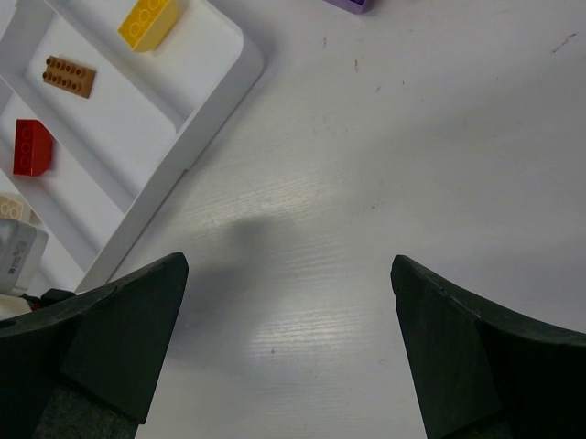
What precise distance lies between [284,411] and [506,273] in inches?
8.93

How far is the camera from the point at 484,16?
0.893ft

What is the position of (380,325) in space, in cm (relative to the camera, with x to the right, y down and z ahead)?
(6.7, 9.0, 30.1)

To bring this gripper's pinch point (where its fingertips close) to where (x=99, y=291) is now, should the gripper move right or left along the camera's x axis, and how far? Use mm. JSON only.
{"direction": "left", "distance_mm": 52}

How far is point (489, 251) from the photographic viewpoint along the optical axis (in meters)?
0.27

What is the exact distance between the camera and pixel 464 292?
0.324 ft

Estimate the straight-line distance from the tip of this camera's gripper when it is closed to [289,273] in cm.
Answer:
18.0

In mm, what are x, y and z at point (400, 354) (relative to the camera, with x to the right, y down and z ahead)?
(83, 113, 296)

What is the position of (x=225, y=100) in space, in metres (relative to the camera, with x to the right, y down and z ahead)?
(-0.067, -0.105, 0.320)

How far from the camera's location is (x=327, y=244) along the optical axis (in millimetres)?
315

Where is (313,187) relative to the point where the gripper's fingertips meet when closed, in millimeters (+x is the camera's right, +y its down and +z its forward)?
(17, -45, 169)

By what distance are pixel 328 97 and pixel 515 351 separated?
28.2 centimetres

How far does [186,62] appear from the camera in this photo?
35.4 centimetres

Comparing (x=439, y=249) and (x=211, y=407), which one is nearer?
(x=439, y=249)

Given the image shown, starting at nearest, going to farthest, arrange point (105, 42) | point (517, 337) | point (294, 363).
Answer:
1. point (517, 337)
2. point (294, 363)
3. point (105, 42)

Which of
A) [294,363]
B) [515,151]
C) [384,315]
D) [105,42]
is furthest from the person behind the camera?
[105,42]

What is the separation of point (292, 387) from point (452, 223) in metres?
0.20

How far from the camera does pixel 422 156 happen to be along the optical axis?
0.29 metres

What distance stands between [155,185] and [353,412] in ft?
0.89

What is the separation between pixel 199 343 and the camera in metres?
0.36

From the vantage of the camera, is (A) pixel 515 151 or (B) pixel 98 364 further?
(A) pixel 515 151

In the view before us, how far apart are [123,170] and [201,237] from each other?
0.12 m

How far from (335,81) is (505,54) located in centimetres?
13.2

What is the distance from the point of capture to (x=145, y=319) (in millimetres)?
112

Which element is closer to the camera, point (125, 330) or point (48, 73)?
point (125, 330)

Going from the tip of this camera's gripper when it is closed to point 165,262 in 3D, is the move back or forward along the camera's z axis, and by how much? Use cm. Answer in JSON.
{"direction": "back", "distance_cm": 1.9}

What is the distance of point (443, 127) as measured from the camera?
28.3 cm
